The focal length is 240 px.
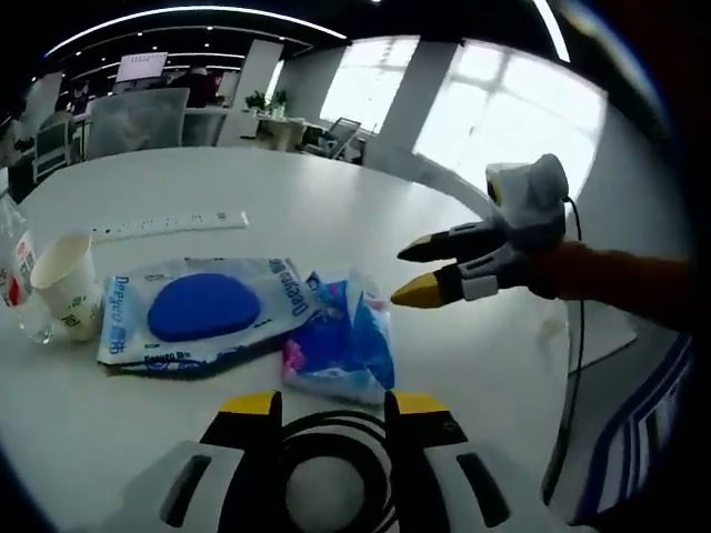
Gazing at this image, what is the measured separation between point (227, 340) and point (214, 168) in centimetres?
48.0

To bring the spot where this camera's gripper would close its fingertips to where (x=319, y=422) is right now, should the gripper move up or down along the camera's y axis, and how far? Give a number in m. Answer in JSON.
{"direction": "down", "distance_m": 0.060}

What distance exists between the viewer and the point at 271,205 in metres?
0.387

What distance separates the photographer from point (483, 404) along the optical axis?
0.213 meters

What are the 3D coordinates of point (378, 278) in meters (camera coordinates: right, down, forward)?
(0.047, -0.003, 0.323)

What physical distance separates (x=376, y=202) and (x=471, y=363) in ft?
1.382

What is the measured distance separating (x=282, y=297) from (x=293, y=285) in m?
0.018

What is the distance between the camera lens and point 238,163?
519mm

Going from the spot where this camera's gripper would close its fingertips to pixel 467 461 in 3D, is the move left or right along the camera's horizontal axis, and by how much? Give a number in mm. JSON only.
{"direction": "right", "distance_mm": 40}

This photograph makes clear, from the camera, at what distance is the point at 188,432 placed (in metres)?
0.119

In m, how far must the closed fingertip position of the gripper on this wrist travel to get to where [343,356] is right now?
0.082

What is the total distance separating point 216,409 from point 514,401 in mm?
348

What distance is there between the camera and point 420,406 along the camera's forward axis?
0.088 meters

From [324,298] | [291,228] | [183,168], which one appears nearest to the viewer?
[324,298]

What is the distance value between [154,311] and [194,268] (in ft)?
0.256

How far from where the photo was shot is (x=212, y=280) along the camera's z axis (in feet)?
0.721

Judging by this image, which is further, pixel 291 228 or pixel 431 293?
pixel 291 228

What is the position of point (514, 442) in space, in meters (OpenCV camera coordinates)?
(0.208, 0.198, 0.176)

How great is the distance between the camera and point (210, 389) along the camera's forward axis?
15.2 centimetres

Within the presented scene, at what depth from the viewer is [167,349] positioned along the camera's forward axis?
155 mm

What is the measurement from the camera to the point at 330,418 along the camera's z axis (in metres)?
0.163

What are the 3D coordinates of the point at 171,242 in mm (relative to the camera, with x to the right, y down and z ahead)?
(-232, -50, 251)

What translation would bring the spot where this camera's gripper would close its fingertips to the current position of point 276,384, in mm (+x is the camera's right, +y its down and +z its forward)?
(-54, 36, 52)

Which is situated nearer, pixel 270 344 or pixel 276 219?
pixel 270 344

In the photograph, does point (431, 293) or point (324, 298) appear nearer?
point (431, 293)

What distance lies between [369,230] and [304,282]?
20.2 centimetres

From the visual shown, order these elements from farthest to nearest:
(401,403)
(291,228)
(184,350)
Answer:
(291,228) > (184,350) > (401,403)
